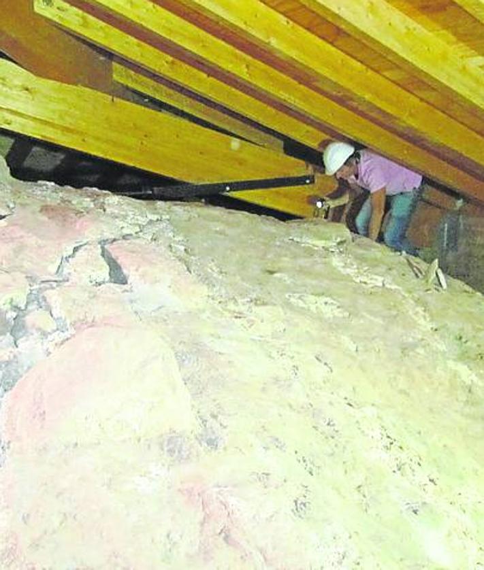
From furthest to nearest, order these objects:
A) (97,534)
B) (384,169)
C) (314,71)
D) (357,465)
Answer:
(384,169) > (314,71) > (357,465) > (97,534)

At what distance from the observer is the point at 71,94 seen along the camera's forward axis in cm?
319

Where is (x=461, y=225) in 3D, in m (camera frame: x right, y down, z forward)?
(1.33, -0.36, 4.27)

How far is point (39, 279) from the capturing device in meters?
1.83

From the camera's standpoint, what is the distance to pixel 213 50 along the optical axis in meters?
2.71

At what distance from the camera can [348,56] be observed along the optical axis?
253 centimetres

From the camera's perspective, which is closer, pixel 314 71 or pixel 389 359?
pixel 389 359

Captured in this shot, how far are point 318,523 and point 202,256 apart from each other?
1.13 meters

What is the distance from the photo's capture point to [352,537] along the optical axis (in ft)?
4.53

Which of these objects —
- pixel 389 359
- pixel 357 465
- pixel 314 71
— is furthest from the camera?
pixel 314 71

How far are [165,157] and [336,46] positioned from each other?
51.4 inches

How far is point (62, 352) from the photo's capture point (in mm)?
1581

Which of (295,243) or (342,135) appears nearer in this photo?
(295,243)

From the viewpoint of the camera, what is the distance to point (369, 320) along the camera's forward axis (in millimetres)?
2262

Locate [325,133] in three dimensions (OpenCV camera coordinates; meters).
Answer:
(0.43, -0.78, 3.62)

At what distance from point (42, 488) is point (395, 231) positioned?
2884 mm

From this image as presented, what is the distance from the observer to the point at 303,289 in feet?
7.63

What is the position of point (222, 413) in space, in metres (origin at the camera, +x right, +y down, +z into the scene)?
(-0.04, 0.28, 1.54)

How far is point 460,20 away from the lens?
219 centimetres

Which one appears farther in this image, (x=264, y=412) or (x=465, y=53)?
(x=465, y=53)

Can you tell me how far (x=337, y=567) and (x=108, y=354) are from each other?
0.67 meters

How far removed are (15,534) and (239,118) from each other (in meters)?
3.11
